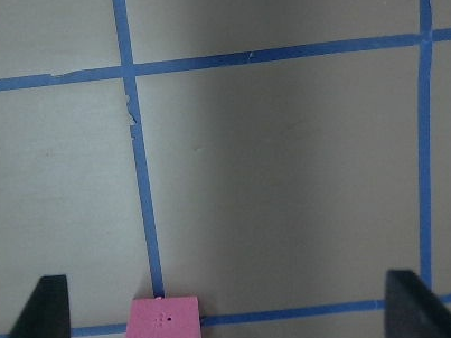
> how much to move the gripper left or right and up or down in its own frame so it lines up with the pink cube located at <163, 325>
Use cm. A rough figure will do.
Aligning the claw with the pink cube located at <163, 325> in gripper coordinates takes 3 centimeters left and 17 centimeters down.
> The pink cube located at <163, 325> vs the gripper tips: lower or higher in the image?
The pink cube located at <163, 325> is lower in the image.
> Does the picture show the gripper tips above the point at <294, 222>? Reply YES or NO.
NO.
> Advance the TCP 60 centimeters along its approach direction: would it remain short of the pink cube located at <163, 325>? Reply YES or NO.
NO
